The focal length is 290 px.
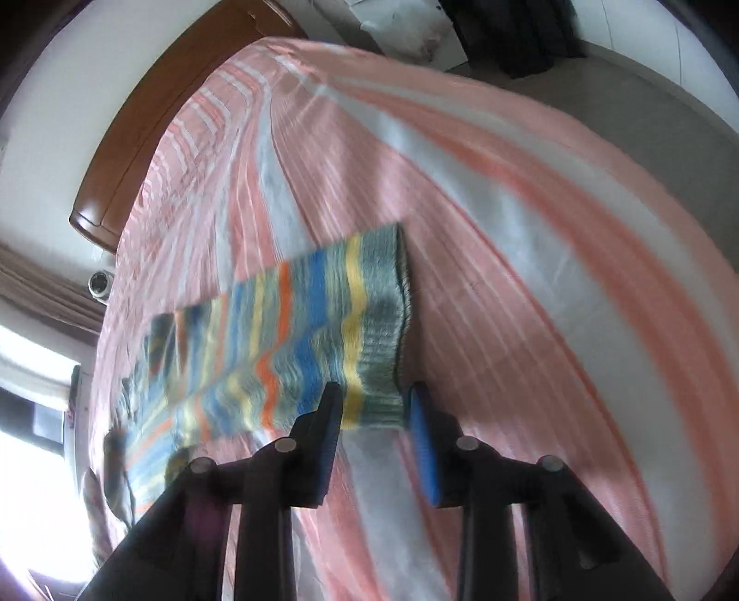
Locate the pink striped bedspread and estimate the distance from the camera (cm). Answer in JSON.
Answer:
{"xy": [531, 259], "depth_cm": 11.1}

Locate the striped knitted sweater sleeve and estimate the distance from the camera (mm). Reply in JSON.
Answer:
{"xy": [298, 347], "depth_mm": 157}

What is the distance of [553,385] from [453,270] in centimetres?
6.9

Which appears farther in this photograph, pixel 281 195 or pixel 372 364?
pixel 281 195

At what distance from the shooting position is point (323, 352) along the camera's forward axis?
0.145 meters

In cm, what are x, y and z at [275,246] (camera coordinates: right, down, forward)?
(-7.5, -5.5, 20.7)

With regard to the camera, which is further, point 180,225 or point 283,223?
point 180,225

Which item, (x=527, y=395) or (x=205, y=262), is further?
(x=205, y=262)

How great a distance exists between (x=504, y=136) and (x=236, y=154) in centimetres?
43.2

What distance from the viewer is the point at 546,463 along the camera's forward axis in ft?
0.211

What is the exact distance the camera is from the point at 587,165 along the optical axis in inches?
4.42

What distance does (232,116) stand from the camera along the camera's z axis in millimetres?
766

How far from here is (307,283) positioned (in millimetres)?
175

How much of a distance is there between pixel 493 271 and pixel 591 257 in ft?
0.162

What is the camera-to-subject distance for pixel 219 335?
223mm

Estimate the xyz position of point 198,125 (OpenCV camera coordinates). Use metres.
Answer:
(-0.737, -0.815, 0.833)

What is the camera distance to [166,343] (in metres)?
0.281

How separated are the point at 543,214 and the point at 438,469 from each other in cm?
12.5

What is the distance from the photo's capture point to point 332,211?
0.187 m
